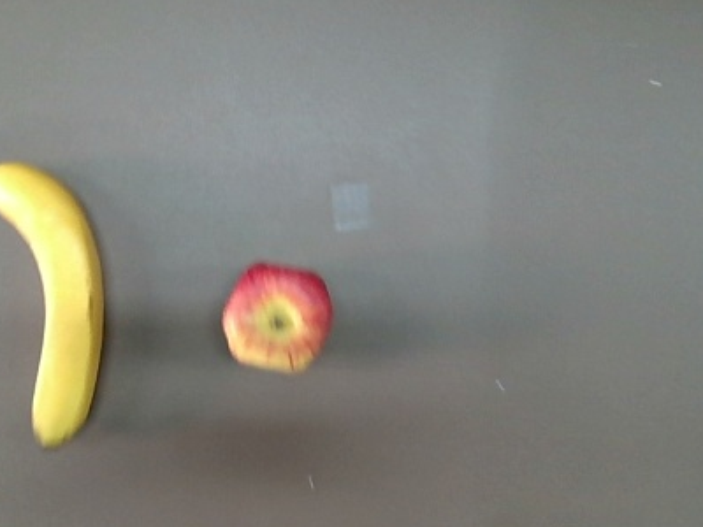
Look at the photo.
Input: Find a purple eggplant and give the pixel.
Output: Purple eggplant not found
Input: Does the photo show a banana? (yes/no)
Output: Yes
